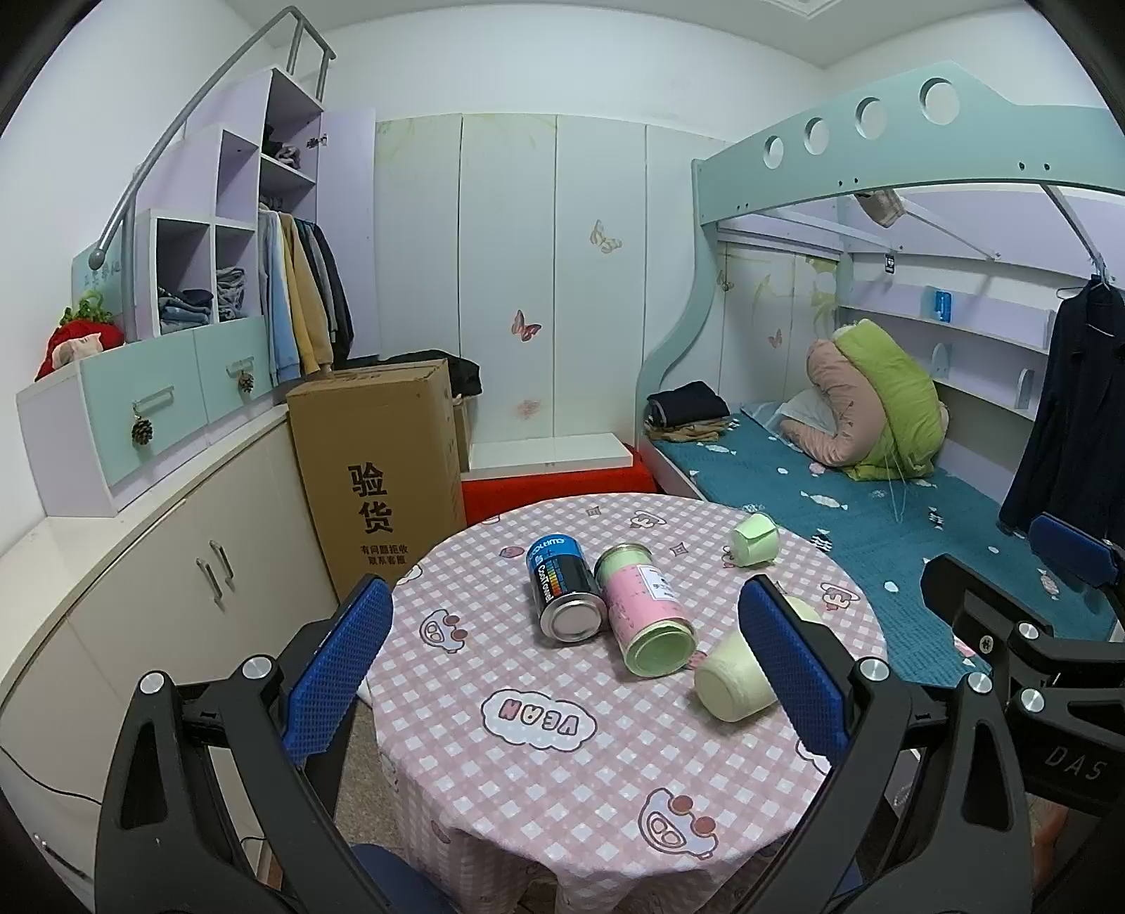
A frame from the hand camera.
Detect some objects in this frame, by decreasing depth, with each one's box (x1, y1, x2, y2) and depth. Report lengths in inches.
1. folded dark clothes: [645, 380, 730, 428], 68.6 in
2. folded dark clothes: [343, 350, 482, 397], 63.7 in
3. brown cardboard box: [454, 397, 471, 472], 62.5 in
4. pink pillow: [780, 340, 887, 468], 52.4 in
5. green pillow: [834, 318, 944, 479], 47.8 in
6. brown cardboard box: [287, 361, 465, 598], 43.9 in
7. folded dark clothes: [219, 287, 244, 310], 37.2 in
8. small green cup: [730, 513, 780, 567], 18.9 in
9. blue can: [527, 534, 607, 643], 15.0 in
10. pink green cylindrical container: [595, 543, 696, 678], 13.3 in
11. pale green cup: [694, 597, 821, 722], 10.9 in

